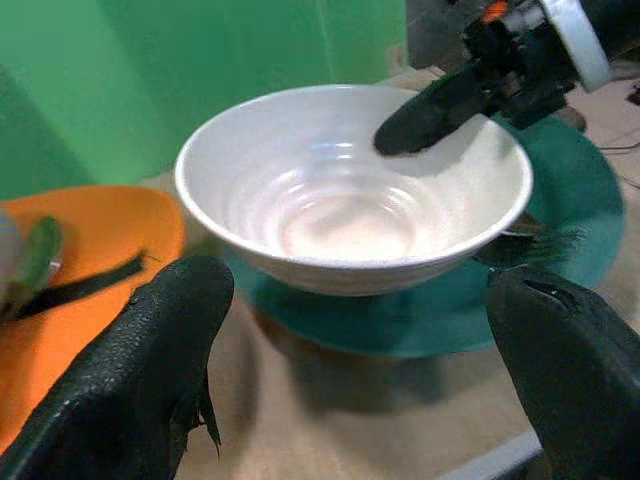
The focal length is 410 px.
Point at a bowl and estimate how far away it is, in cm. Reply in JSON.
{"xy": [285, 175], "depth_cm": 25.0}
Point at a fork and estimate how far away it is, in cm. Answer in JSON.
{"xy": [530, 242], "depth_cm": 22.0}
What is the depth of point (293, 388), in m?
0.206
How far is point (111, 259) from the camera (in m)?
0.230
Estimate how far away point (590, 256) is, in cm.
18.9
